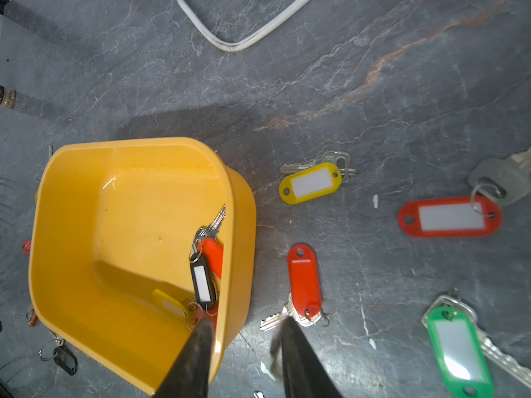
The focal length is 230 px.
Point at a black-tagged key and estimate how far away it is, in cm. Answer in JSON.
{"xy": [203, 285], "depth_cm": 20.8}
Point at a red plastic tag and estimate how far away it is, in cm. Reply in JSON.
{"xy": [443, 217], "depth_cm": 14.2}
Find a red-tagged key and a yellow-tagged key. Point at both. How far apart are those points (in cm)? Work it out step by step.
Red-tagged key: pixel (302, 260), depth: about 17.8 cm
Yellow-tagged key: pixel (315, 181), depth: about 17.7 cm
Difference in the image plane: about 5.8 cm
Depth difference = 17.8 - 17.7 = 0.1 cm
Straight-line distance = sqrt(difference in the image plane^2 + depth difference^2) = sqrt(5.8^2 + 0.1^2) = 5.8 cm
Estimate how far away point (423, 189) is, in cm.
15.0
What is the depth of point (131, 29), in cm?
30.6
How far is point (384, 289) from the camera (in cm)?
15.5
